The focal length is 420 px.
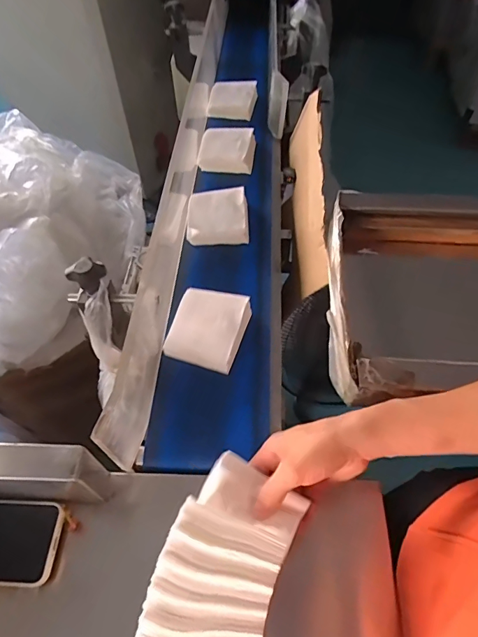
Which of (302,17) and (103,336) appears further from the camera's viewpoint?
(302,17)

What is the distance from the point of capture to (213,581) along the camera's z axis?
34.1 centimetres

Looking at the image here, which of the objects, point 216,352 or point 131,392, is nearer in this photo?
point 131,392

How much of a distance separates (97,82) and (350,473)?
174.8 cm

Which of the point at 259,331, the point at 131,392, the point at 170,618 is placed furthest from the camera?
the point at 259,331

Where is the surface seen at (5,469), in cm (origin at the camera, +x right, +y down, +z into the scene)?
(-21.2, 13.7, 38.2)

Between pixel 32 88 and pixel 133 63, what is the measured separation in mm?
572

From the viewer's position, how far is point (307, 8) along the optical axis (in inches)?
39.15

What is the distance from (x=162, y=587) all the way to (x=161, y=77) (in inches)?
69.19

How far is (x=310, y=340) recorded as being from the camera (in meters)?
1.221

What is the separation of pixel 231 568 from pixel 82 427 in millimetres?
836

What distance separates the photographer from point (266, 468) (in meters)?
0.420

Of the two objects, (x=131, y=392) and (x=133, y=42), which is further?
(x=133, y=42)

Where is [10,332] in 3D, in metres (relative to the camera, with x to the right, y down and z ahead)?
(-0.427, 0.025, 0.787)

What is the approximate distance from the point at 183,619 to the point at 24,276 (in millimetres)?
668

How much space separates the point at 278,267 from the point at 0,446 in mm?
449

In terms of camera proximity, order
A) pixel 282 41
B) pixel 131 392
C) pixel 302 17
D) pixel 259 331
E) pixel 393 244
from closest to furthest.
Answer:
pixel 131 392
pixel 259 331
pixel 393 244
pixel 302 17
pixel 282 41

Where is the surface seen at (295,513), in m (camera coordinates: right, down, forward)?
(0.052, 0.181, 0.390)

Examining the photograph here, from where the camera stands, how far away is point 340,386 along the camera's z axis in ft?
1.637

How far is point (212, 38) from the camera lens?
0.992 meters

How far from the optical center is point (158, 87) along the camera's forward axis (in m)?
1.658

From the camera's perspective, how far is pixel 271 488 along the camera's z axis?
1.251 ft

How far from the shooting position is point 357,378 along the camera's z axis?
447mm
